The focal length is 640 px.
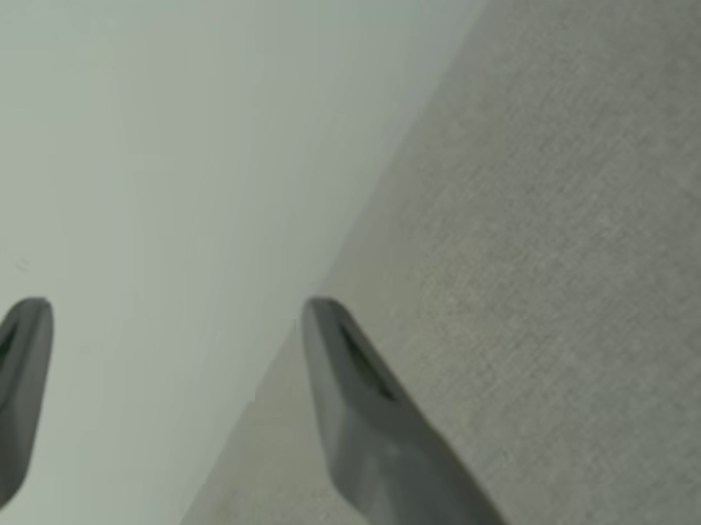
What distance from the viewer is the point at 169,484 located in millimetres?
855

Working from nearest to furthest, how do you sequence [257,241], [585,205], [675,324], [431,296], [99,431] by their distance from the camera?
[675,324]
[585,205]
[431,296]
[257,241]
[99,431]

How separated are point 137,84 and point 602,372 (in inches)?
18.31

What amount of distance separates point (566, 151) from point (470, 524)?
0.22 meters

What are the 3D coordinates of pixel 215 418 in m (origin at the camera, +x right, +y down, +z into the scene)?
(-0.169, 0.201, 0.790)

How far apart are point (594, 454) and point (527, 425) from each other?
30mm

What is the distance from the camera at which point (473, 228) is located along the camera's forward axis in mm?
310

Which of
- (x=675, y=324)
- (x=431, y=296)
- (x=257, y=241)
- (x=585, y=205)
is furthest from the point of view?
(x=257, y=241)

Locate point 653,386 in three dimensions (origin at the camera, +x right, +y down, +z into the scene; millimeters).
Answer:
(83, 35, 203)

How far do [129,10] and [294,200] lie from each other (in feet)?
0.77

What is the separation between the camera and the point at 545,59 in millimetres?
307

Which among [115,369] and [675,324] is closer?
[675,324]

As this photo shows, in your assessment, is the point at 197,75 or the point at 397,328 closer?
the point at 397,328

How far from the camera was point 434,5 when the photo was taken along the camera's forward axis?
56.1 cm

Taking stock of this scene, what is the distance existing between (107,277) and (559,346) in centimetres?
52.8

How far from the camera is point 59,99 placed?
539 millimetres

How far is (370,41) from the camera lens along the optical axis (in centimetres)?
56.6

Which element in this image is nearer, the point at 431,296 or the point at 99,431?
the point at 431,296

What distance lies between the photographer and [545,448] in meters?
0.23

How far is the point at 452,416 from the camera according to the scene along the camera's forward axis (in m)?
0.27

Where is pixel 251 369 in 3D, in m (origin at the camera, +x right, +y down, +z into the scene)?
(-0.116, 0.129, 0.752)

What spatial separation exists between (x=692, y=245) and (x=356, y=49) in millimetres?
411

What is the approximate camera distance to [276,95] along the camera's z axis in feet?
1.89
